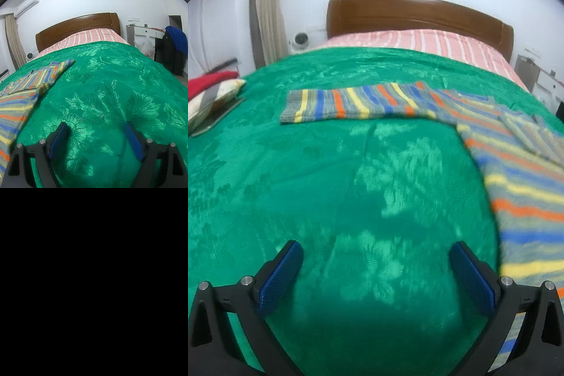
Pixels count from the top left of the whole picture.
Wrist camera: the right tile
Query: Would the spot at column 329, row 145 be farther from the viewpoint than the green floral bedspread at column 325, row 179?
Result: yes
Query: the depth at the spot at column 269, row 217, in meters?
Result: About 0.114 m from the camera.
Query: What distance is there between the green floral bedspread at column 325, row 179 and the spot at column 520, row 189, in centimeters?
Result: Around 18.5 cm, point to point.
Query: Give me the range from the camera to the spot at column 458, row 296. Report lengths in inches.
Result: I'd say 3.4 in.
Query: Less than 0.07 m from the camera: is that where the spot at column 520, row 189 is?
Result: no
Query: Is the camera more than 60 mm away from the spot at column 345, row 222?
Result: yes
